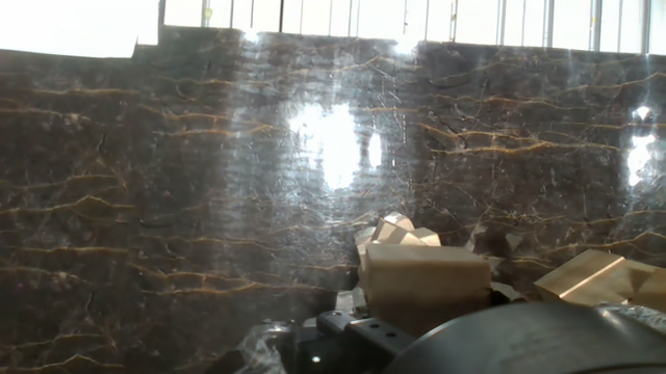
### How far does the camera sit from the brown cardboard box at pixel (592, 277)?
37.6 cm.

